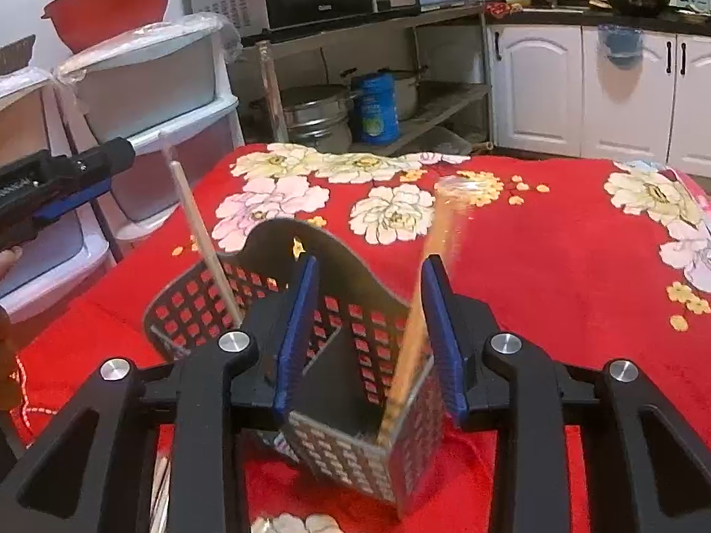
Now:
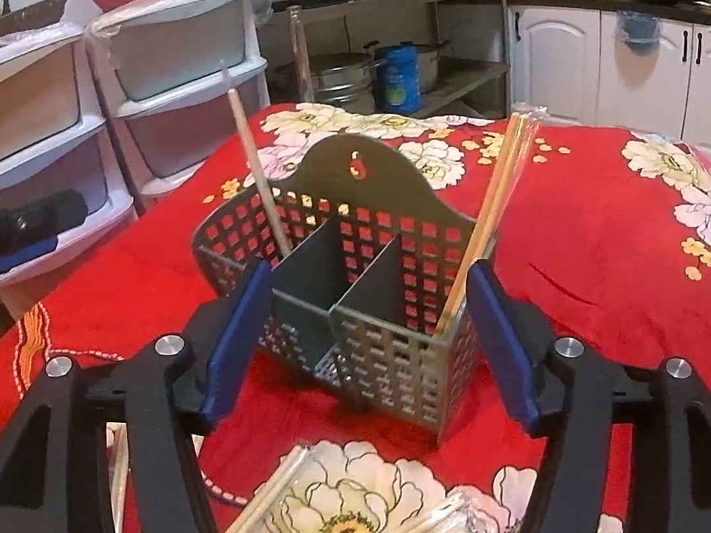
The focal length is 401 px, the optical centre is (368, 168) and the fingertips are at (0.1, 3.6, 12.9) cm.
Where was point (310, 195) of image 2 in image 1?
[258, 274]
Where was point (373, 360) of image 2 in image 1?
[322, 450]
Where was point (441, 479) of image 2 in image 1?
out of view
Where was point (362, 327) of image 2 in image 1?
[305, 425]
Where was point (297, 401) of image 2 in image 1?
[260, 472]
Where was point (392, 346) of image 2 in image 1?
[337, 445]
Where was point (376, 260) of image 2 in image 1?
[329, 342]
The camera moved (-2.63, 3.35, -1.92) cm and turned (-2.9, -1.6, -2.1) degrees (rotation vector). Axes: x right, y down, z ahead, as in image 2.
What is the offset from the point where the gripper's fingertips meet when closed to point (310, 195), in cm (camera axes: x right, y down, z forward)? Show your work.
Same point in image 1: (258, 274)
Lens distortion: too large to triangulate
Estimated depth ≈ 26.6 cm
Right of the camera = (x - centre x) × depth / focal length = (310 - 368) × 26.6 / 401 = -3.8 cm
Down from the camera = (y - centre y) × depth / focal length = (195 - 168) × 26.6 / 401 = 1.8 cm
From the fingertips = (right, down, depth) - fingertips = (-3.8, 1.8, 26.6) - (0.1, 3.6, 12.9) = (-3.9, -1.8, 13.7) cm
Between the fingers? no
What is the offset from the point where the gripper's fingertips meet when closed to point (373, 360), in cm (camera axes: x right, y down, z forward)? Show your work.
Same point in image 1: (322, 450)
Lens distortion: too large to triangulate
Estimated depth ≈ 19.3 cm
Right of the camera ≈ 0.3 cm
Down from the camera ≈ 10.1 cm
From the fingertips = (right, down, depth) - fingertips = (0.3, 10.1, 19.3) - (0.1, 3.6, 12.9) = (0.2, 6.5, 6.4) cm
Between the fingers? no
